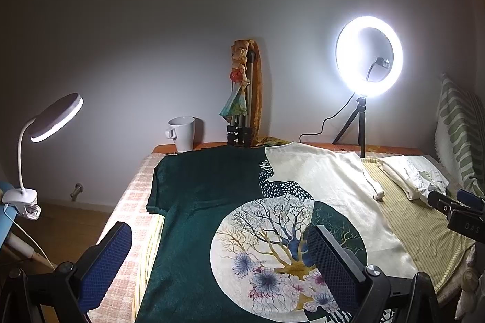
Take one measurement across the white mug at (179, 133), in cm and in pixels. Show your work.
Physical span ≈ 8.9 cm
Edge pixels: (165, 133), (194, 134)
Apparent span = √((194 − 165)² + (134 − 133)²) = 29 px
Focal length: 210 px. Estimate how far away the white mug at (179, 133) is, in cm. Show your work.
Distance from the camera = focal length × physical span ÷ apparent span = 210 × 8.9 ÷ 29 = 64.4 cm
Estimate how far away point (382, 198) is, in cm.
41.0
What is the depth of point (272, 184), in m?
0.489
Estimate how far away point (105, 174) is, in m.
0.826
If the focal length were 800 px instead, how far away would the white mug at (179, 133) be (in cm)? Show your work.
Distance from the camera = focal length × physical span ÷ apparent span = 800 × 8.9 ÷ 29 = 245.5 cm
